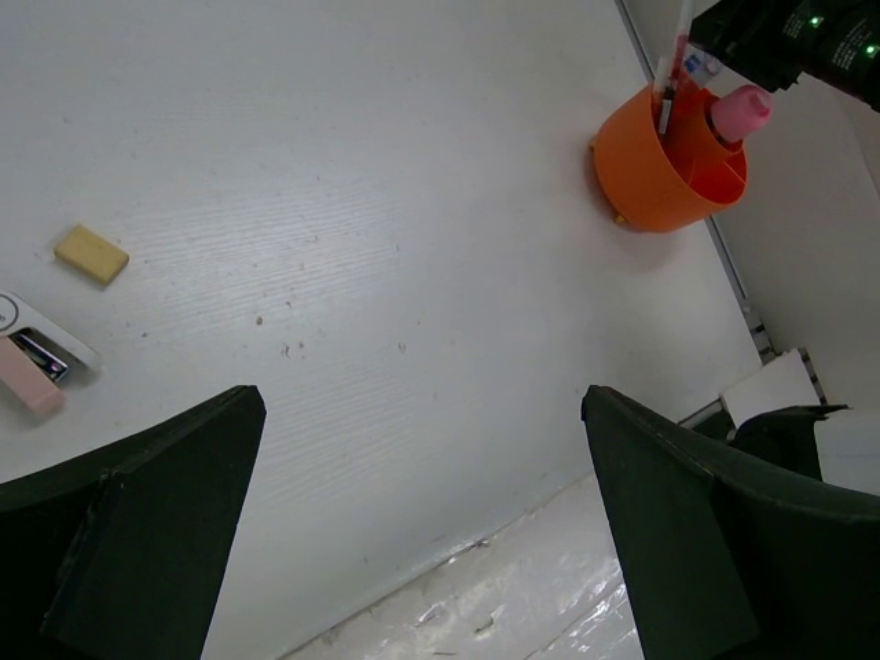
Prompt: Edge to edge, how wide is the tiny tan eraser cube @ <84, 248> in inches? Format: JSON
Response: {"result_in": 0.9}

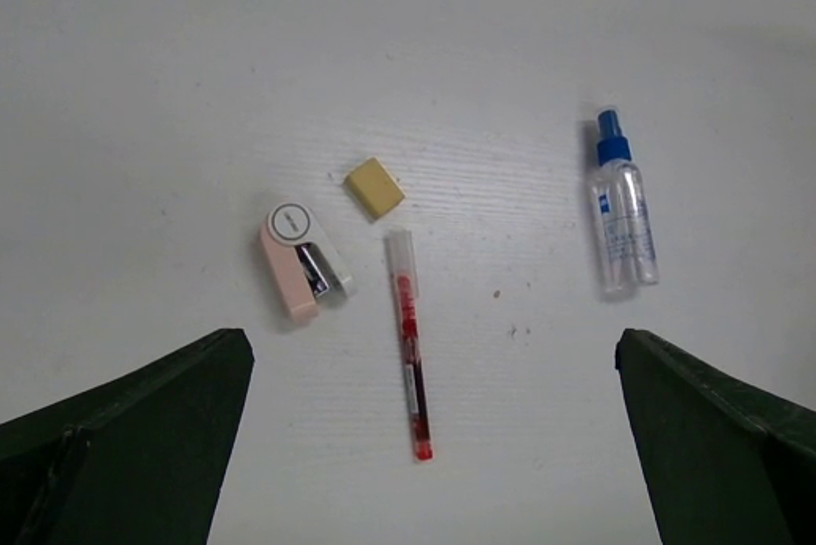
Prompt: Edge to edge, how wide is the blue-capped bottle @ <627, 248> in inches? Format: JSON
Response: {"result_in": 1.3}

